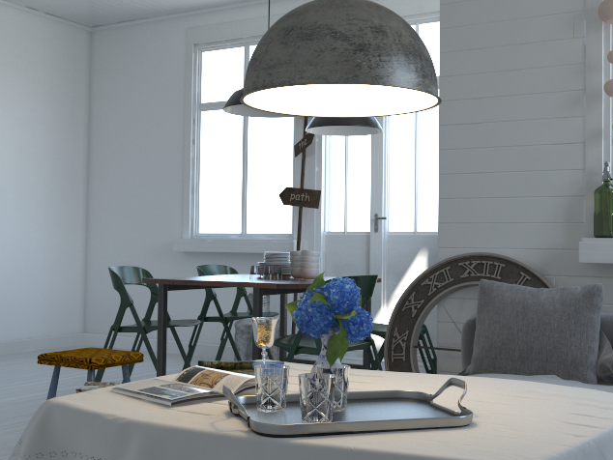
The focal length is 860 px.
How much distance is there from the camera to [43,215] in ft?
30.6

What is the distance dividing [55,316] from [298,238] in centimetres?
313

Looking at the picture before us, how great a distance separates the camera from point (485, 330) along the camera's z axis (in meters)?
4.37

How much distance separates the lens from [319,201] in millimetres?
8112

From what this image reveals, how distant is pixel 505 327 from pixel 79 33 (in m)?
7.09

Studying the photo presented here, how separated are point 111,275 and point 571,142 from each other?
3262 mm

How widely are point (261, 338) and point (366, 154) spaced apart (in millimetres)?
5491

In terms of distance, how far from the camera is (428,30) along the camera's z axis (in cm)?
784

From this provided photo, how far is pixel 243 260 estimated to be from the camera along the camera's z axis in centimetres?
875

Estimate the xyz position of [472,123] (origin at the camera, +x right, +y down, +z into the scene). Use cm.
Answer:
(99, -64, 510)

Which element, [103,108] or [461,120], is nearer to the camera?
[461,120]

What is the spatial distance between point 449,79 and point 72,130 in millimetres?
5713

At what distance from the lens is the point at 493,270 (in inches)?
194

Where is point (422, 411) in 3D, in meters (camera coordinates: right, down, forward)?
(0.31, 0.48, 2.30)

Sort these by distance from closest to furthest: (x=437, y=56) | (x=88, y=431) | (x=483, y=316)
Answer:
(x=88, y=431) < (x=483, y=316) < (x=437, y=56)

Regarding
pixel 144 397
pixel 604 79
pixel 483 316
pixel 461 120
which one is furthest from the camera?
pixel 461 120

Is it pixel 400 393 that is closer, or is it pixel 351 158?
pixel 400 393

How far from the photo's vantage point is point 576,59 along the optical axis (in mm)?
4803

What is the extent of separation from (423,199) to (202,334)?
2.81 meters

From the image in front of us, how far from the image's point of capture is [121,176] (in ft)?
31.6

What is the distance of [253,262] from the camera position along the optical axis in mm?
8680

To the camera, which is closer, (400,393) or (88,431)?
(88,431)

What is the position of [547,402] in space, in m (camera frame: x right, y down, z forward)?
(0.70, 0.50, 2.51)
